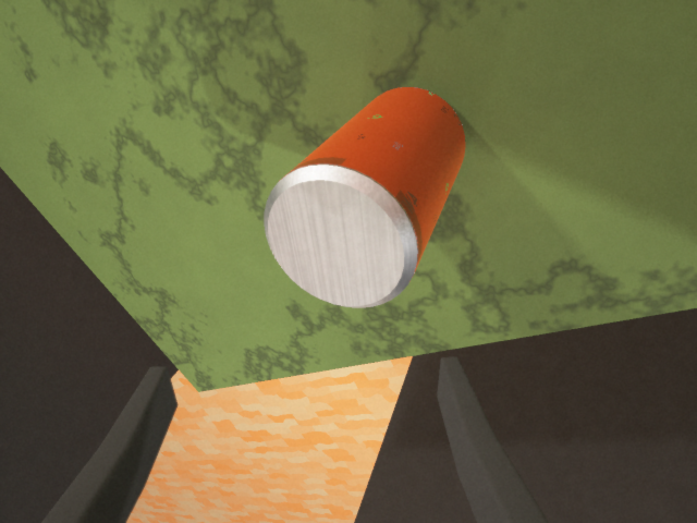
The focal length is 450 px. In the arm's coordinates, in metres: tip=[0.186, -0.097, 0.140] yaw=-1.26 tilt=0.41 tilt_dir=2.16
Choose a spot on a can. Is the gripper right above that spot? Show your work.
Can: pixel (367, 199)
Spot straight below the gripper: (387, 240)
Error right in the image ≈ -0.009 m
Error up in the image ≈ 0.015 m
Image right, in the arm's axes = (cos(yaw), sin(yaw)) = (cos(-1.26), sin(-1.26)) = (0.306, -0.952)
Image up, in the arm's axes = (-sin(yaw), cos(yaw)) = (0.952, 0.306)
Move = error right · image right + error up · image up = -0.009 · (0.306, -0.952) + 0.015 · (0.952, 0.306) = (0.012, 0.013) m
Goal = tip + move = (0.186, -0.097) + (0.012, 0.013) = (0.198, -0.084) m
Length of the move = √(0.012² + 0.013²) = 0.018 m
Lined up (within 0.02 m)? 0.018 < 0.02, so yes
